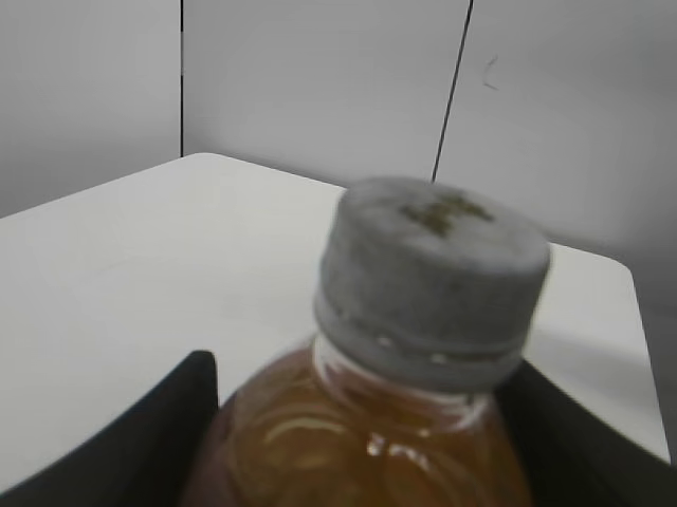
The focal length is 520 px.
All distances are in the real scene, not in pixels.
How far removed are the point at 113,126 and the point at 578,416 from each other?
0.72 metres

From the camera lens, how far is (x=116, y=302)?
404mm

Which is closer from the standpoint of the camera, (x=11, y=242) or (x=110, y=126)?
(x=11, y=242)

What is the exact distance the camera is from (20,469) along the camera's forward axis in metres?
0.27

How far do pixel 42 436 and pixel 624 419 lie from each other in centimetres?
36.2

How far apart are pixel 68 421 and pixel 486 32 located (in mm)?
545

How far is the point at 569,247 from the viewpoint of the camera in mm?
607

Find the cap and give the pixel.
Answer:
(432, 270)

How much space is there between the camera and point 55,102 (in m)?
0.62

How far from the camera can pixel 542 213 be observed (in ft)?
2.09

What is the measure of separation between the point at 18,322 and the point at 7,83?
0.33m

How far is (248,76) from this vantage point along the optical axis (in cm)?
71.0

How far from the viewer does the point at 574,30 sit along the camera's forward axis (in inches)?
21.78

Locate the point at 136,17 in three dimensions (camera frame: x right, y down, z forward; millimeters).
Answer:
(-256, -278, 667)

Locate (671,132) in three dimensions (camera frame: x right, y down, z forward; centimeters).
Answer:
(34.8, -10.9, 55.0)

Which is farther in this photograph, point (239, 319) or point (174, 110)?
point (174, 110)

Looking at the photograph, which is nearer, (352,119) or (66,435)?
(66,435)

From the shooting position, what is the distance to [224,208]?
1.935 ft

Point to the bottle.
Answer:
(360, 445)
